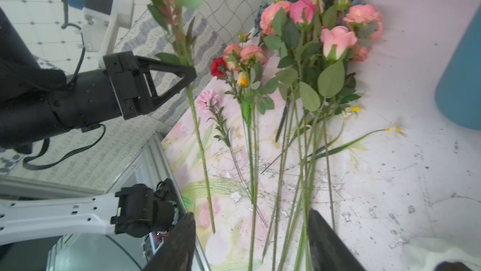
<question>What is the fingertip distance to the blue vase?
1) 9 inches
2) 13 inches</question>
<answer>2</answer>
